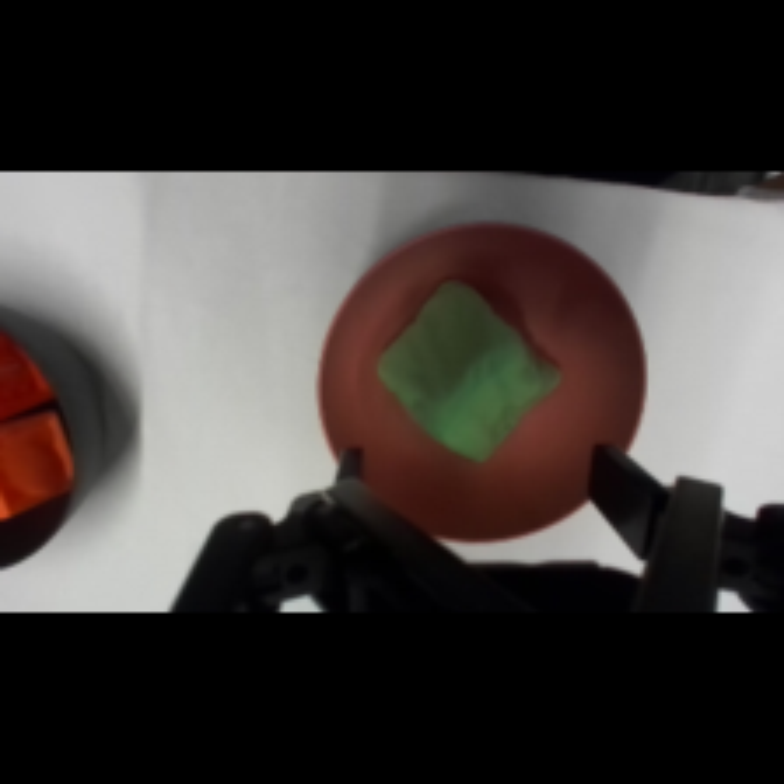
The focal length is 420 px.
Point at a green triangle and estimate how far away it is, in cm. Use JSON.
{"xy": [467, 393], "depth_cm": 24.0}
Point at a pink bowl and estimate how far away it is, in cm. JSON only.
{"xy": [596, 334], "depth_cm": 24.3}
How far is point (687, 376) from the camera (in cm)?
28.2
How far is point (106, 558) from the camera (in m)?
0.323
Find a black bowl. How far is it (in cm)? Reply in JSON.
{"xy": [78, 428], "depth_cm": 24.6}
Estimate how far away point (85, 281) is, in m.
0.279
